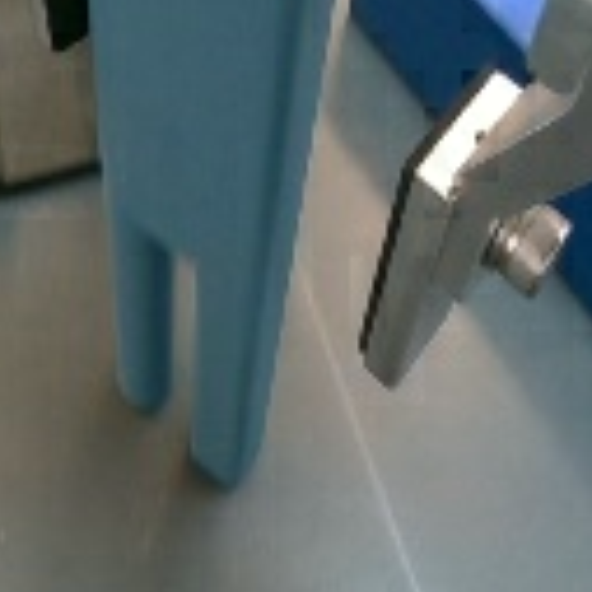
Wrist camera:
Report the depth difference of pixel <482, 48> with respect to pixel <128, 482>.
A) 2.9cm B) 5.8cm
B
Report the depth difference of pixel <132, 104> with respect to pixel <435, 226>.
3.3cm.
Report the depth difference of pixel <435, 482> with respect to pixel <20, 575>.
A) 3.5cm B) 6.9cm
A
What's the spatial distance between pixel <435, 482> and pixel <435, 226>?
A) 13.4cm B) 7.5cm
A
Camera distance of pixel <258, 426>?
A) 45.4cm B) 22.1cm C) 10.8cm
B
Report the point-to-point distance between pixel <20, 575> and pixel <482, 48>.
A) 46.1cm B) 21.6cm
B
